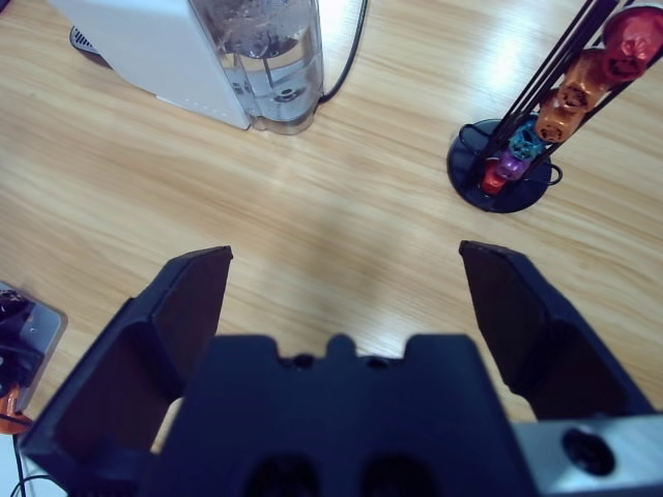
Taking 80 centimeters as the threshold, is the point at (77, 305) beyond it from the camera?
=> no
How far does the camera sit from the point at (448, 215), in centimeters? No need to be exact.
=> It's about 34 centimeters away.
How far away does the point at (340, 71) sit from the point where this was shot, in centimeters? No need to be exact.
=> It's roughly 37 centimeters from the lens.
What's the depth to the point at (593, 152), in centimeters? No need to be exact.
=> About 34 centimeters from the camera.
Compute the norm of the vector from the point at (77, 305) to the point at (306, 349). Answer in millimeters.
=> Roughly 253 millimeters.
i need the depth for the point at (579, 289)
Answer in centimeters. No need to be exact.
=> Roughly 32 centimeters from the viewpoint.
